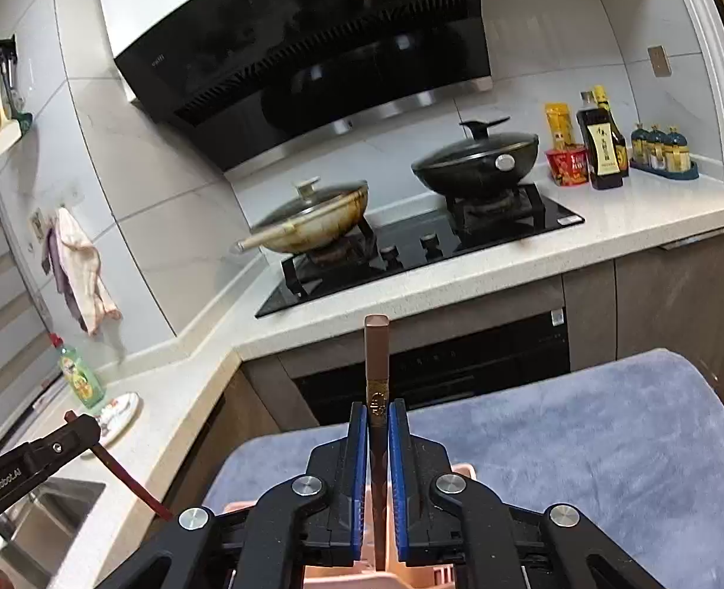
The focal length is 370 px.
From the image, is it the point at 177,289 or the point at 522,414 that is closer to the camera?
the point at 522,414

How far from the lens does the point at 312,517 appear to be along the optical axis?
6.4 cm

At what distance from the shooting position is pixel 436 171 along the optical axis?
77.4cm

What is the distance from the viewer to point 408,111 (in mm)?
1034

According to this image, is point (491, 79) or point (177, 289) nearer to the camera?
point (177, 289)

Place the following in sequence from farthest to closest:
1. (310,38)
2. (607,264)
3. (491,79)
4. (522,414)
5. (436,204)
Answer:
1. (436,204)
2. (491,79)
3. (310,38)
4. (607,264)
5. (522,414)

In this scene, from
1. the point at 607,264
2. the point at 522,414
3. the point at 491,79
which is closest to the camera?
the point at 522,414

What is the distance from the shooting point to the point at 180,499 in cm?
46.3

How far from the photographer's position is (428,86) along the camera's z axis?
0.923m

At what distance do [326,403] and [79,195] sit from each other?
76.9cm

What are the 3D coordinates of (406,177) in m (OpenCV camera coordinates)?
(0.137, -0.373, 1.126)

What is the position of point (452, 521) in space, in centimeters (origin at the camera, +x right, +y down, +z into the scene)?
(1.8, 4.4, 6.1)

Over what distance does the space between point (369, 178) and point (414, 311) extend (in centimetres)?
63.3

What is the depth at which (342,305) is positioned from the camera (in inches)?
27.97

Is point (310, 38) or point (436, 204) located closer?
point (310, 38)

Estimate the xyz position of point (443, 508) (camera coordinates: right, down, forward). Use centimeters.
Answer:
(1.6, 4.3, 6.3)

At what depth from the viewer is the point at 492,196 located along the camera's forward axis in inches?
32.38

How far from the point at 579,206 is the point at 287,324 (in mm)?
710

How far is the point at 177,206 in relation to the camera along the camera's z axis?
2.896 feet

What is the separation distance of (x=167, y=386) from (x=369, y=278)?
1.610ft

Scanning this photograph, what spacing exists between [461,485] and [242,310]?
3.034 ft

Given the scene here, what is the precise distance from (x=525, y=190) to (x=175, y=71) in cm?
91.3

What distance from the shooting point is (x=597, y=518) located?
225mm
